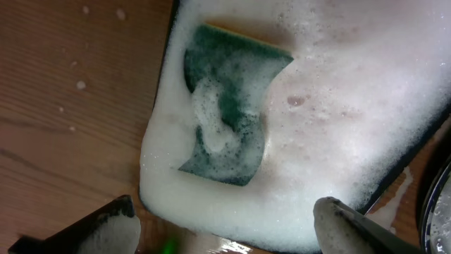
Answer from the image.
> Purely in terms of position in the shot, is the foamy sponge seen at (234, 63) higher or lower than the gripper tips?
higher
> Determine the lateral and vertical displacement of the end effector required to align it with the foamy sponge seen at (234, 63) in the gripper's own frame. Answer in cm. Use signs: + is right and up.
(0.6, 4.3)
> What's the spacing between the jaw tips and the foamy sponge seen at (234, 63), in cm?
9.5
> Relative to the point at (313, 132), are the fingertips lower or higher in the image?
lower
